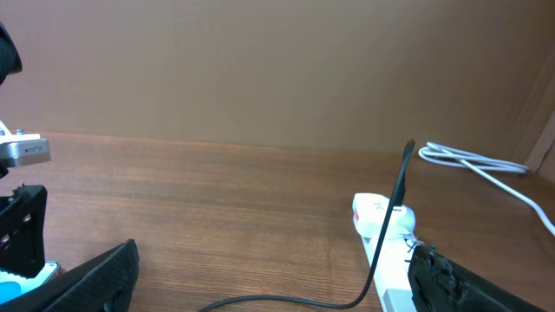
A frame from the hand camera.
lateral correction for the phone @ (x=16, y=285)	Left
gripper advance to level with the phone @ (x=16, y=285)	124 mm
